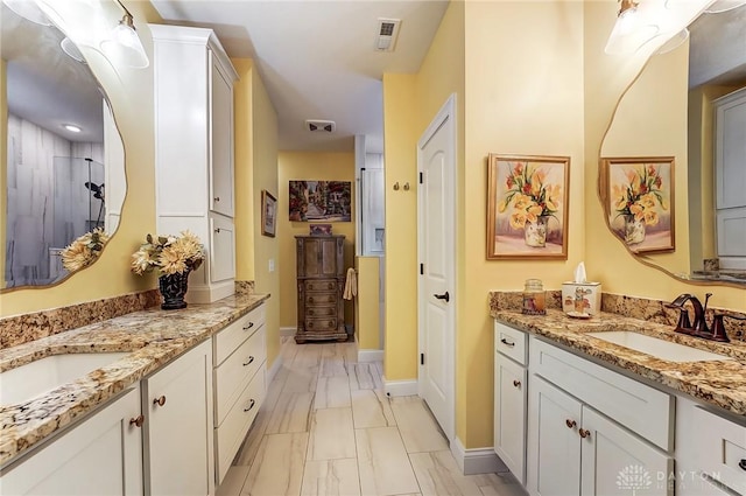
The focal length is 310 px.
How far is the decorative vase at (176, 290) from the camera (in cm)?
171.8
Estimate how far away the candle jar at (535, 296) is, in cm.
157.4
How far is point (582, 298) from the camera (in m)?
1.537
